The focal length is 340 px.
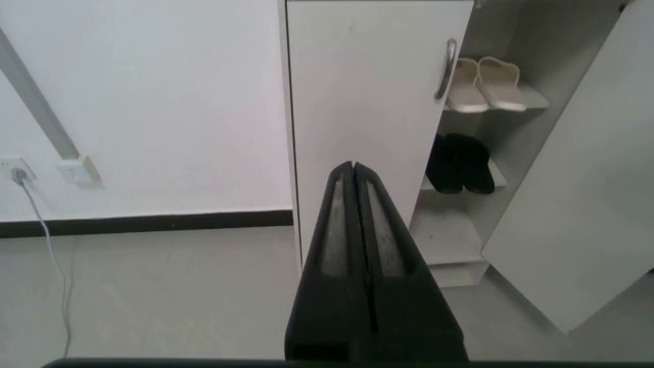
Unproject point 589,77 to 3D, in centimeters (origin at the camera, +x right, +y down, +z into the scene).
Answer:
(42.0, -17.6, 53.2)

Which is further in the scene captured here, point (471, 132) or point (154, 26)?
point (471, 132)

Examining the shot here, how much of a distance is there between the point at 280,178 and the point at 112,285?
56.6cm

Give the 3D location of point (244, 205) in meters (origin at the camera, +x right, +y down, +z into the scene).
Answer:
(-0.249, 0.056, 1.024)

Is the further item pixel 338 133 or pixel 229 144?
pixel 229 144

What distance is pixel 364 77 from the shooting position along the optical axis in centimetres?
47.1

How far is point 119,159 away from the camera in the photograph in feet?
2.86

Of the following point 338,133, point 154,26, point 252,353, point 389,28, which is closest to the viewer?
point 389,28

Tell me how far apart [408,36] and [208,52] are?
44.8 centimetres

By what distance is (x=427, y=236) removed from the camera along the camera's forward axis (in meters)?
0.92

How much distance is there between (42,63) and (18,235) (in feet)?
2.13

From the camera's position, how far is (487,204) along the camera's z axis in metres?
0.86

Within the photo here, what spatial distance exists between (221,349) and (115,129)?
1.975 feet

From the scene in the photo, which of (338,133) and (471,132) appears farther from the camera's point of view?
(471,132)

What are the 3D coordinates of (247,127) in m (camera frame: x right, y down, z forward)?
(-0.195, -0.150, 0.832)

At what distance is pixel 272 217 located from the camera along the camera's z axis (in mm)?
1056

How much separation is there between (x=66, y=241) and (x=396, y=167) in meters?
1.05

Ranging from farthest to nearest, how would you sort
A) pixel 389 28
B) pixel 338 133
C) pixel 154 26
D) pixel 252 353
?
pixel 252 353 > pixel 154 26 > pixel 338 133 > pixel 389 28

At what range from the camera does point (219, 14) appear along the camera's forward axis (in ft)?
2.14

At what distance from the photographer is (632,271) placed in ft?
1.86

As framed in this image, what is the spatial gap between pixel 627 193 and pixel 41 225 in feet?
4.75

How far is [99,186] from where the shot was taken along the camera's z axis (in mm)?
930

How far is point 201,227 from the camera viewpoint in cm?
106.2
